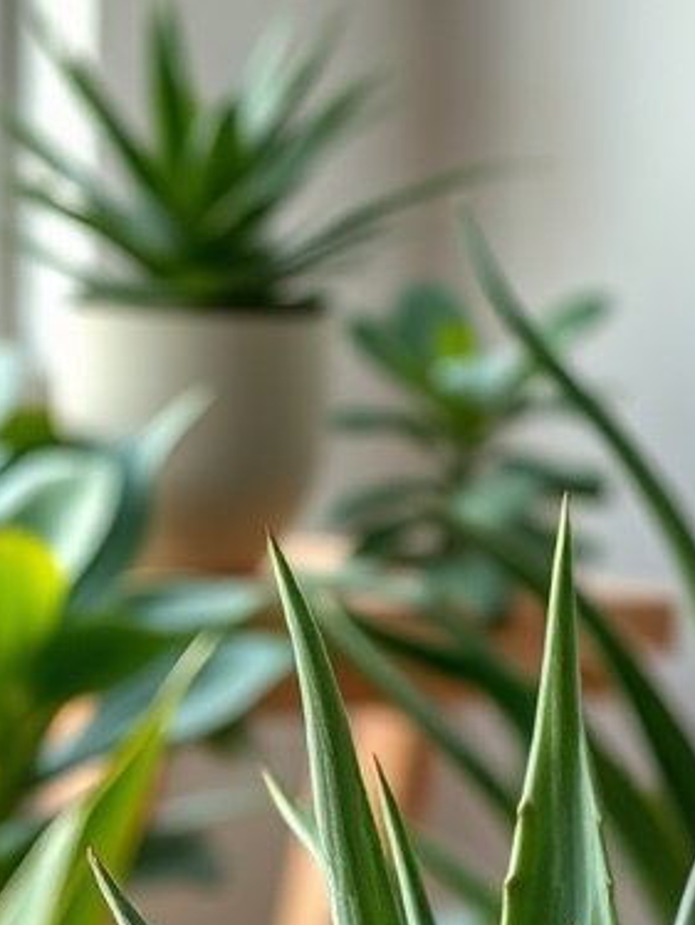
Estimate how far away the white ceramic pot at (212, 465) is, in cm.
323.0
